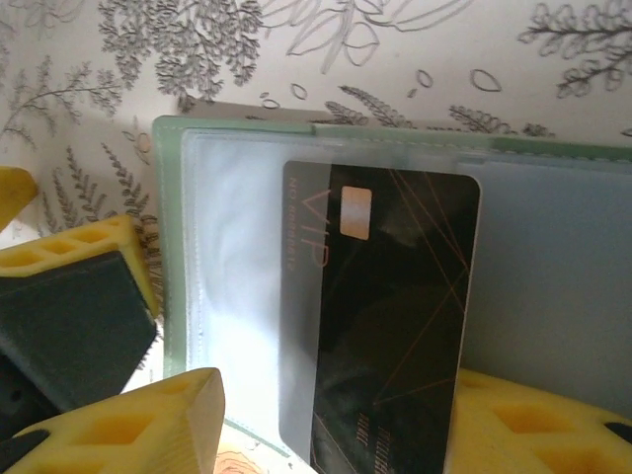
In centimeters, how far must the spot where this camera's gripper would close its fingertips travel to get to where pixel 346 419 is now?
1.4

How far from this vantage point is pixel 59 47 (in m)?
0.164

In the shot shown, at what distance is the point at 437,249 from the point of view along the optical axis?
0.244ft

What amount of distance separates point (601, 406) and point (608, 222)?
39 millimetres

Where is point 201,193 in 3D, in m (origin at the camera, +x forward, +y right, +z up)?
(0.130, -0.039, 0.015)

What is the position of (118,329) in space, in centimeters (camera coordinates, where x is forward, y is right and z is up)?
(12.0, -6.3, -2.9)

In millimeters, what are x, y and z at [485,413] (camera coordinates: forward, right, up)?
(67, 29, -31)

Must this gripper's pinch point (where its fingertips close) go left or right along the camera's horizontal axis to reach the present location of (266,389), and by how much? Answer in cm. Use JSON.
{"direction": "left", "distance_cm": 1.9}

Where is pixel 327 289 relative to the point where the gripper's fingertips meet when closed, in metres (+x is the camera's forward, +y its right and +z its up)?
(0.004, 0.001, 0.022)

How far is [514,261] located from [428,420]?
0.039 m

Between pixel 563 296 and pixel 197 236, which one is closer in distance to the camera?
pixel 563 296

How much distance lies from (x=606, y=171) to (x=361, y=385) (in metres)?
0.068

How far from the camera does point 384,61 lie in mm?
91

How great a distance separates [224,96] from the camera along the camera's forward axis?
0.392ft

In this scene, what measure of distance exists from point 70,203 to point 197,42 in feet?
0.357

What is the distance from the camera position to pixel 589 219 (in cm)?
7.5

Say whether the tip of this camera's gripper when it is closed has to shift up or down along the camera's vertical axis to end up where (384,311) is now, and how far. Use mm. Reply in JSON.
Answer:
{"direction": "up", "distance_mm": 19}

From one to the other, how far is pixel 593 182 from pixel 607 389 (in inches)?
1.69

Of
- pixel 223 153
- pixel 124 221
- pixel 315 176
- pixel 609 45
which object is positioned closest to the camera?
pixel 609 45

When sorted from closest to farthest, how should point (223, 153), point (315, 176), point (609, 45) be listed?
point (609, 45), point (315, 176), point (223, 153)

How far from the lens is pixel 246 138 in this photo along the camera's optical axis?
0.378 feet

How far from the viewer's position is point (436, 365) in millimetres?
78

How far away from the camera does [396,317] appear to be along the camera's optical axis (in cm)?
8.3

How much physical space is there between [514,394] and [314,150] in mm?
73

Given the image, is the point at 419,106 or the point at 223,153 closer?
the point at 419,106

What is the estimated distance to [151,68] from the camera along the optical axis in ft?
0.443
